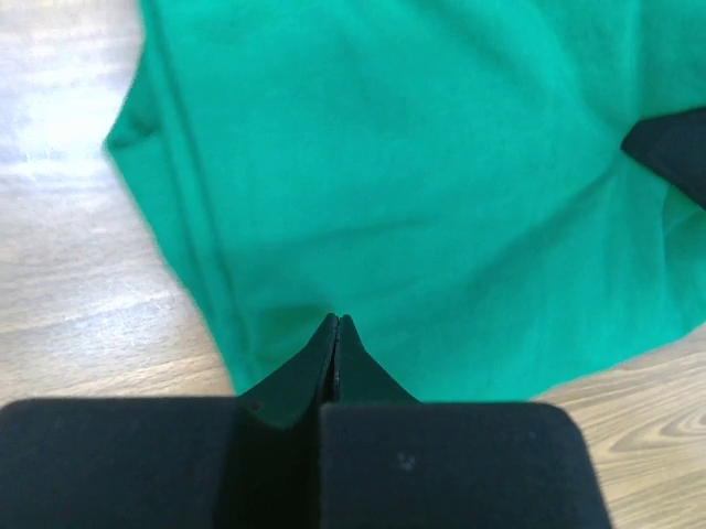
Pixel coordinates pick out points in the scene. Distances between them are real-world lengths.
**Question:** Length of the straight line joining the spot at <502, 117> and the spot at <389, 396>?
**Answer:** 4.8 inches

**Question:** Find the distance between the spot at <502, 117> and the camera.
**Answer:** 6.3 inches

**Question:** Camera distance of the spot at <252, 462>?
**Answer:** 1.7 inches

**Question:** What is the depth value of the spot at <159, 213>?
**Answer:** 5.8 inches

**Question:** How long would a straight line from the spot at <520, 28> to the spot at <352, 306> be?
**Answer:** 4.6 inches

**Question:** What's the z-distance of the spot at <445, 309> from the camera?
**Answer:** 6.9 inches

